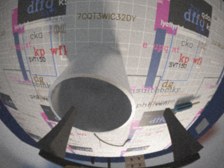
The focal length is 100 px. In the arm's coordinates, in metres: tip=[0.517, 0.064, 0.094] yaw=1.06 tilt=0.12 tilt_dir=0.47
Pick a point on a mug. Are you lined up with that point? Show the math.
Mug: at (94, 94)
Where the gripper would land: (116, 73)
Offset right in the picture ≈ -0.041 m
Offset up in the picture ≈ -0.032 m
Picture right, in the arm's axes = (cos(yaw), sin(yaw)) = (cos(1.06), sin(1.06)) = (0.489, 0.872)
Picture up, in the arm's axes = (-sin(yaw), cos(yaw)) = (-0.872, 0.489)
Move = offset right × picture right + offset up × picture up = -0.041 × (0.489, 0.872) + (-0.032) × (-0.872, 0.489) = (0.008, -0.051) m
New position = tip + move = (0.517, 0.064) + (0.008, -0.051) = (0.525, 0.013) m
Length of the move = √(0.008² + (-0.051)²) = 0.052 m
Lined up (within 0.02 m)? 0.052 ≥ 0.02, so no
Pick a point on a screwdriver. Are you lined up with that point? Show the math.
Screwdriver: at (184, 106)
Where the gripper would land: (116, 73)
Offset right in the picture ≈ 0.188 m
Offset up in the picture ≈ -0.109 m
Picture right, in the arm's axes = (cos(yaw), sin(yaw)) = (cos(1.06), sin(1.06)) = (0.489, 0.872)
Picture up, in the arm's axes = (-sin(yaw), cos(yaw)) = (-0.872, 0.489)
Move = offset right × picture right + offset up × picture up = 0.188 × (0.489, 0.872) + (-0.109) × (-0.872, 0.489) = (0.187, 0.111) m
New position = tip + move = (0.517, 0.064) + (0.187, 0.111) = (0.704, 0.175) m
Length of the move = √(0.187² + 0.111²) = 0.217 m
Lined up (within 0.02 m)? 0.217 ≥ 0.02, so no
